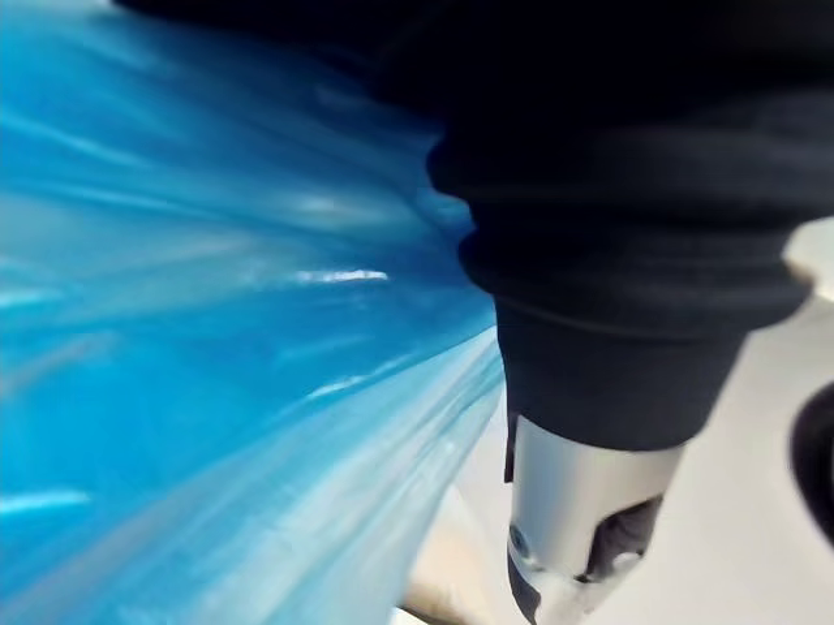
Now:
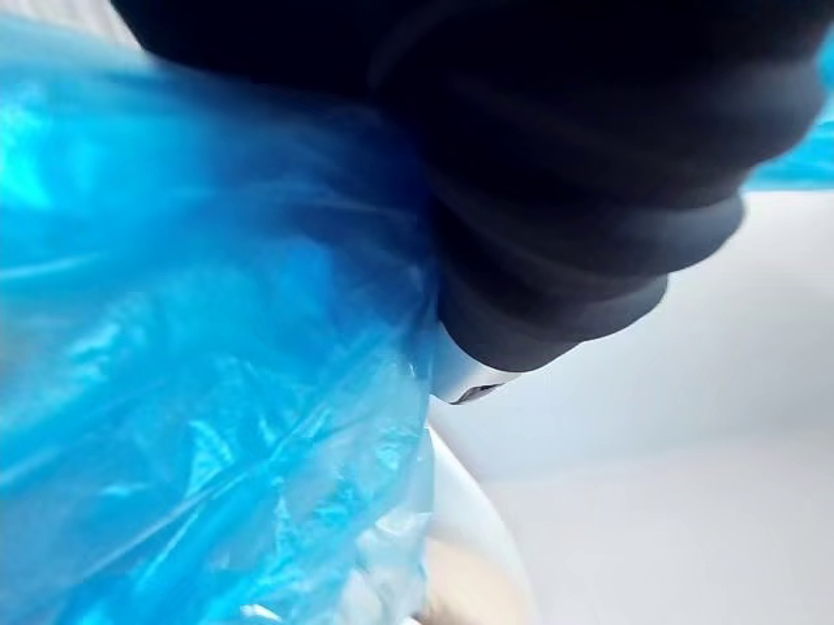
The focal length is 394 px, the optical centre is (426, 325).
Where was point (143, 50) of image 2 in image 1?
out of view
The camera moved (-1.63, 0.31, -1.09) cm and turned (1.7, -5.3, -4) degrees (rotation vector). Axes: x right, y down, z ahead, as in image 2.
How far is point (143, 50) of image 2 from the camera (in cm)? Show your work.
Same point in image 1: out of view, so can't triangulate
Depth by eye ≈ 7.1 cm
